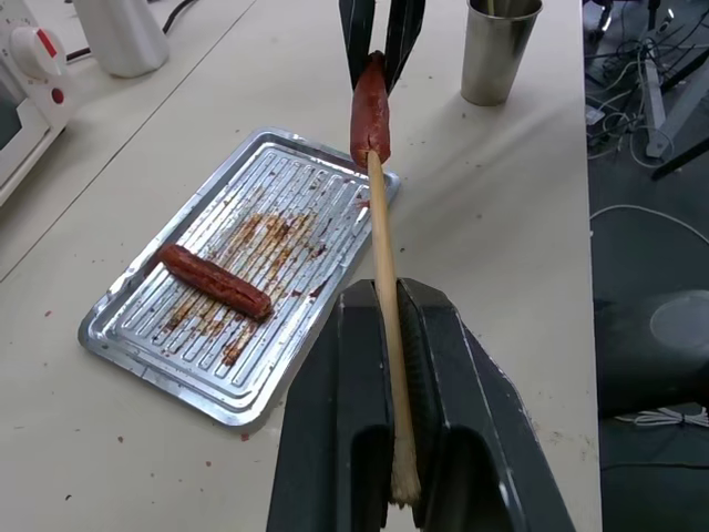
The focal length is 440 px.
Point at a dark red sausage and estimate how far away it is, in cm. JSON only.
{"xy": [371, 110], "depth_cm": 16.8}
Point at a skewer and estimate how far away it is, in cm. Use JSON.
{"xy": [382, 248], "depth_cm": 10.3}
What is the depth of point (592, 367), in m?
0.249
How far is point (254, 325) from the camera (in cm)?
27.4
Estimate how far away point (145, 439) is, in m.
0.239
